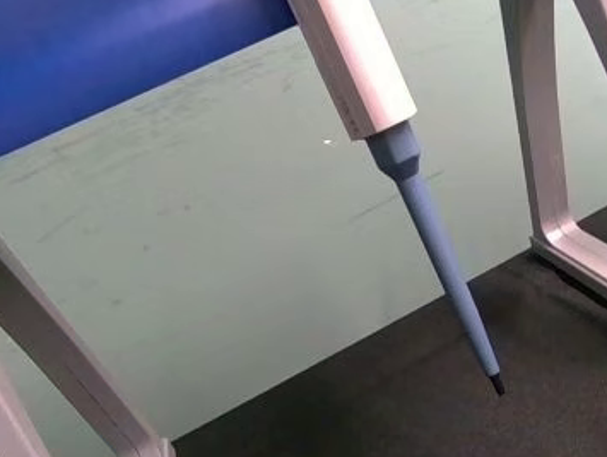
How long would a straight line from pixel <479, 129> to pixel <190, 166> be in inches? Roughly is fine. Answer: 12
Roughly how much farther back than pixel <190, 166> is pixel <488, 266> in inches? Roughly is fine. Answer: 5
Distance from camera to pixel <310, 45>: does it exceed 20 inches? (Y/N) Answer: N
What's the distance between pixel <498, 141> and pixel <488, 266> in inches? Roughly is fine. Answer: 6
